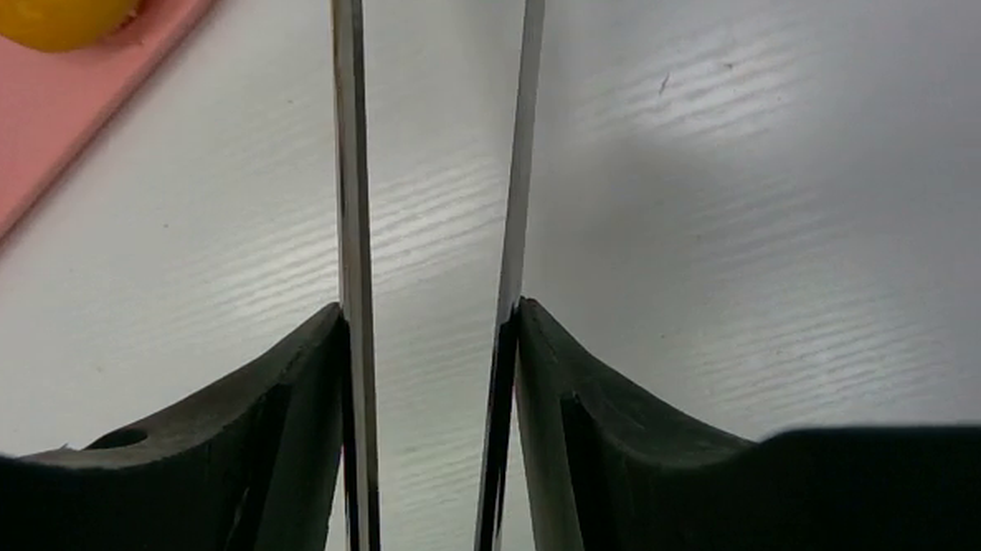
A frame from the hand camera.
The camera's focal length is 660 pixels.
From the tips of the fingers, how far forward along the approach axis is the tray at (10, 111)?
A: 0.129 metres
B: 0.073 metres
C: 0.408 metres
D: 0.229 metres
A: 0.129 metres
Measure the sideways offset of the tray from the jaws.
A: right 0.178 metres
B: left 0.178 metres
B: left 0.178 metres
